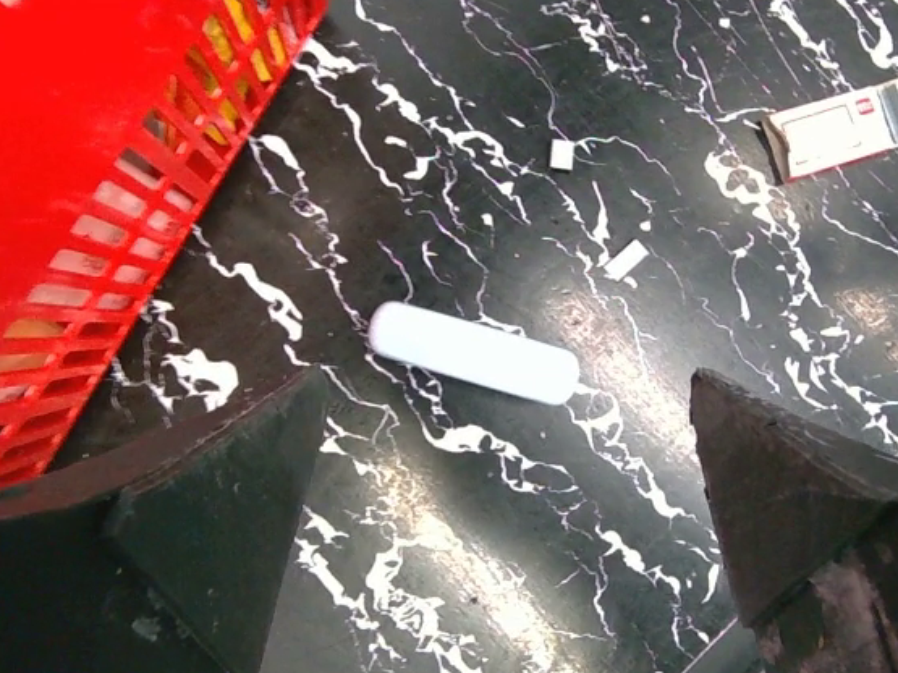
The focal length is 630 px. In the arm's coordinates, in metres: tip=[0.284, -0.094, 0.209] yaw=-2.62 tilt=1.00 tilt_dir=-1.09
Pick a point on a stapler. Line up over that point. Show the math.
Stapler: at (866, 118)
Where the gripper would land: (484, 386)
Offset right in the image ≈ 0.223 m
Offset up in the image ≈ 0.159 m
Image right, in the arm's axes = (cos(yaw), sin(yaw)) = (cos(-2.62), sin(-2.62)) = (-0.867, -0.498)
Image up, in the arm's axes = (-sin(yaw), cos(yaw)) = (0.498, -0.867)
Move = offset right × image right + offset up × image up = 0.223 × (-0.867, -0.498) + 0.159 × (0.498, -0.867) = (-0.114, -0.249) m
New position = tip + move = (0.284, -0.094) + (-0.114, -0.249) = (0.170, -0.343) m
Length of the move = √((-0.114)² + (-0.249)²) = 0.274 m
Lined up to begin with (within 0.02 m)? 0.274 ≥ 0.02, so no
